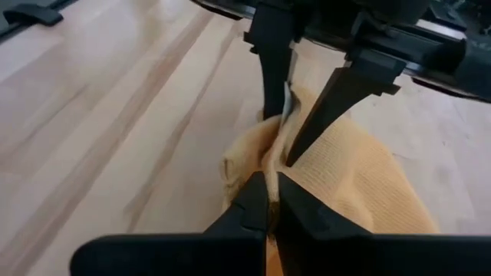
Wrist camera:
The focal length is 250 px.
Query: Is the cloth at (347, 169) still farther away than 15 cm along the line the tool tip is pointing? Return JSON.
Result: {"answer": false}
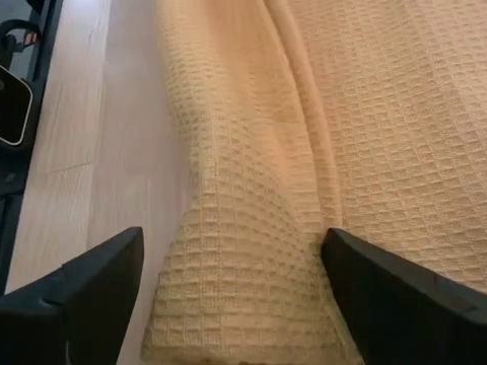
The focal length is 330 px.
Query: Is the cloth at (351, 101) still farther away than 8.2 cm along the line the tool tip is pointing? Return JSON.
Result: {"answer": false}
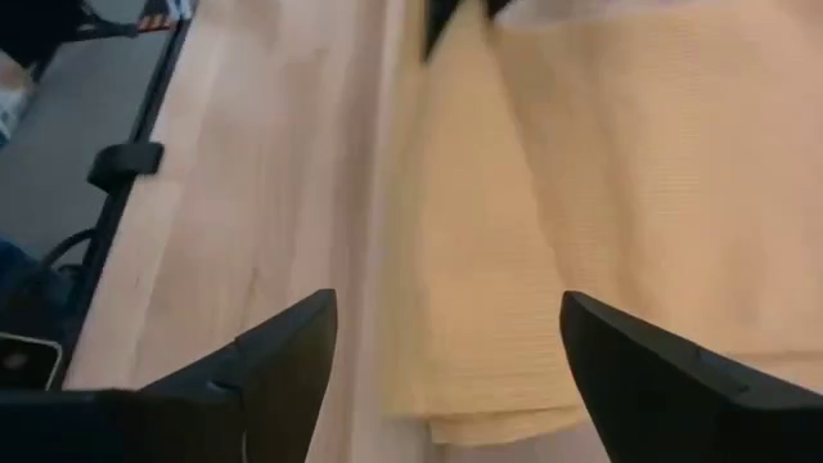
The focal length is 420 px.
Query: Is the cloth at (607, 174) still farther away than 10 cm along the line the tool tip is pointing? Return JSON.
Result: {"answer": true}
